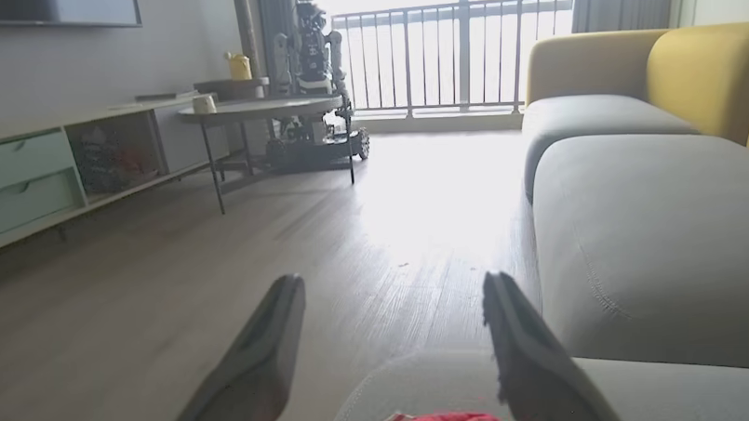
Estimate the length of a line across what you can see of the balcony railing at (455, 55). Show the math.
Real size ≈ 86.7 cm
Edge pixels: (451, 4), (461, 112)
Size in pixels = √((461 − 451)² + (112 − 4)²) = 108 px
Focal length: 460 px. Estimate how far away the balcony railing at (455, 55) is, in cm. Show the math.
Distance = focal length × real size ÷ size in pixels = 460 × 86.7 ÷ 108 = 369.3 cm
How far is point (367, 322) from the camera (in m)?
1.225
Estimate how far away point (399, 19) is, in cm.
380.8
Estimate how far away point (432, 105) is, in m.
4.009
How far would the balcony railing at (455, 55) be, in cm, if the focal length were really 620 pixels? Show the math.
Distance = focal length × real size ÷ size in pixels = 620 × 86.7 ÷ 108 = 497.7 cm
